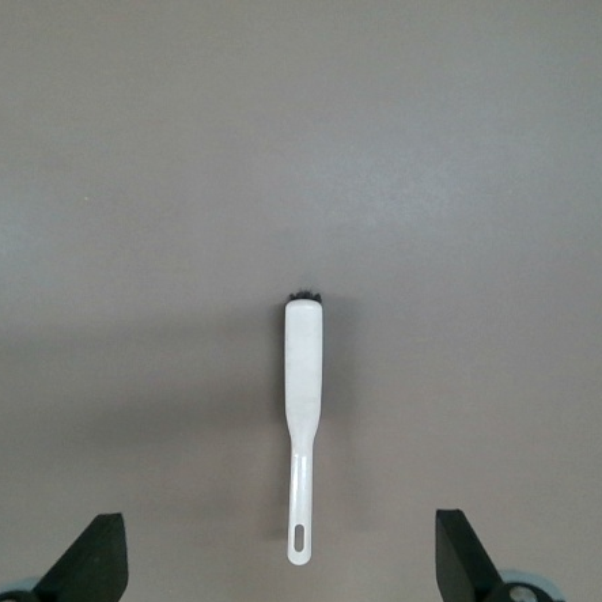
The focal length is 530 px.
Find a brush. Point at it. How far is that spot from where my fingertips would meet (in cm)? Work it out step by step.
Where the fingertips would meet: at (281, 519), depth: about 16.4 cm
Brush: at (303, 394), depth: about 55.3 cm
Forward = object depth - fingertip depth = 55.3 - 16.4 = 38.9 cm
Right of the fingertips: about -0.2 cm
Down from the fingertips: about 1.0 cm
Distance = sqrt(forward^2 + right^2 + down^2) = sqrt(38.9^2 + (-0.2)^2 + 1.0^2) = 38.9 cm
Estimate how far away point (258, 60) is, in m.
0.537
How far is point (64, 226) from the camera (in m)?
0.570
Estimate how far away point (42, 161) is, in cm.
55.8
